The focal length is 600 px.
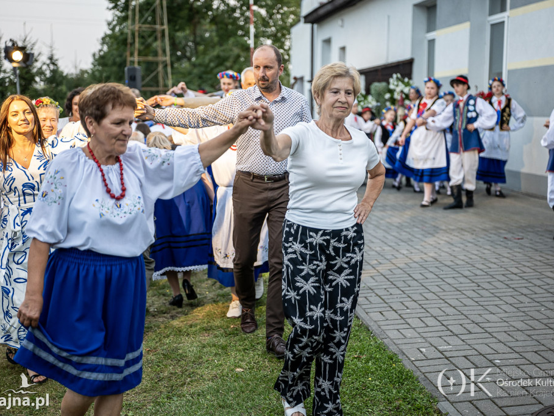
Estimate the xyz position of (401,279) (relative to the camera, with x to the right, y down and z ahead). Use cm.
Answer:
(134, 77, 649)

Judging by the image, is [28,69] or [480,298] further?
[28,69]

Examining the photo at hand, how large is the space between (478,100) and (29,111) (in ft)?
28.5

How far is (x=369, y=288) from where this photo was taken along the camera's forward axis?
616 centimetres

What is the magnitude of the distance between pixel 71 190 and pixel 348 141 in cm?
155

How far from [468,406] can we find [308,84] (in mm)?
25416

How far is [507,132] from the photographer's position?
11758mm

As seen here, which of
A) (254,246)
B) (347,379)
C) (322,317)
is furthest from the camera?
(254,246)

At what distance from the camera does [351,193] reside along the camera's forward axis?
3.48m

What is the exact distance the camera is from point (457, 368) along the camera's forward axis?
4.15 metres

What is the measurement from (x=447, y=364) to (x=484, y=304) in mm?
1507

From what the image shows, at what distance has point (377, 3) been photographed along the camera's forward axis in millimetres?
19809

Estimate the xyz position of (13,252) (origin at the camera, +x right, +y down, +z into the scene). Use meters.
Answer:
(-1.84, 0.31, 4.18)

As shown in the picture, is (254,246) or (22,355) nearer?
(22,355)

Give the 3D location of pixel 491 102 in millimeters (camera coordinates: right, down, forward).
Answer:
(4249, -2082, 11914)

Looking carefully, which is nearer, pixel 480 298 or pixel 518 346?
pixel 518 346

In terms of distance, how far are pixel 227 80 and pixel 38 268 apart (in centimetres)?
443

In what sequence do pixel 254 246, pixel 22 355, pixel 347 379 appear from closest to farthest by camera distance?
1. pixel 22 355
2. pixel 347 379
3. pixel 254 246

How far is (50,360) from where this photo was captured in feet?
9.17

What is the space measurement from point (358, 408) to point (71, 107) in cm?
398

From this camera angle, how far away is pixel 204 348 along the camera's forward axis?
15.6ft

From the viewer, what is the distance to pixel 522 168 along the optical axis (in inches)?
480

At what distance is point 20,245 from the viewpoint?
4.17 metres
